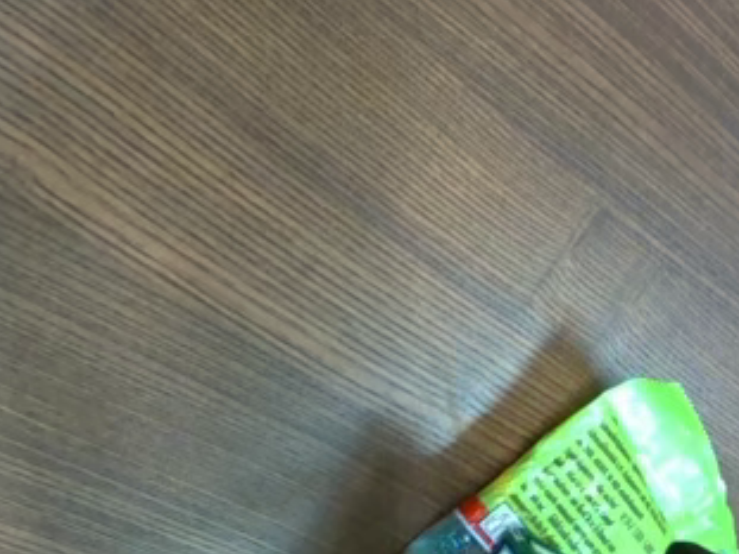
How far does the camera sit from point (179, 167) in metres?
0.217

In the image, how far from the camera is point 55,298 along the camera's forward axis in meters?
0.211

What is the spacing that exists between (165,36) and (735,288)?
0.751 ft

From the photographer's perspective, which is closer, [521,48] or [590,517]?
[521,48]

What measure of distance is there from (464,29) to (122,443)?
164 millimetres

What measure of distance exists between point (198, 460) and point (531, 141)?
0.149m

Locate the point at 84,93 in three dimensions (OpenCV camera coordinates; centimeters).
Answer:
(-7.7, -5.0, 20.3)

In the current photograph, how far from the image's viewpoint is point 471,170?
254 millimetres

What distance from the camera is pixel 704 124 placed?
0.286m

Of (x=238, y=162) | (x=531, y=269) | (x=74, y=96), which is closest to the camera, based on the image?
(x=74, y=96)

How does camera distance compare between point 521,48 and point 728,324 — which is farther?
point 728,324

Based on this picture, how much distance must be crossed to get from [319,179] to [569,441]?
130 mm

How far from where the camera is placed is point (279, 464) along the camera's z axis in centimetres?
25.2

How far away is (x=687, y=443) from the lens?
294 millimetres

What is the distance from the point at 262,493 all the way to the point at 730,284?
192mm

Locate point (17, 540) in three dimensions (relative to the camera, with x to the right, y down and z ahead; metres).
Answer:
(-0.108, 0.082, 0.223)

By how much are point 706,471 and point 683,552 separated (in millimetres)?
228

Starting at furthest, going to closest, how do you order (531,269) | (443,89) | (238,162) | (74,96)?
(531,269) → (443,89) → (238,162) → (74,96)

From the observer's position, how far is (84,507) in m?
0.229

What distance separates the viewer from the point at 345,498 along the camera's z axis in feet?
0.868

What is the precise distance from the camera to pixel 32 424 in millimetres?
217

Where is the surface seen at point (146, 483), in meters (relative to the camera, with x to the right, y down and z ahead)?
(-0.071, 0.065, 0.235)

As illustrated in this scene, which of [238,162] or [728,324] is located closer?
[238,162]
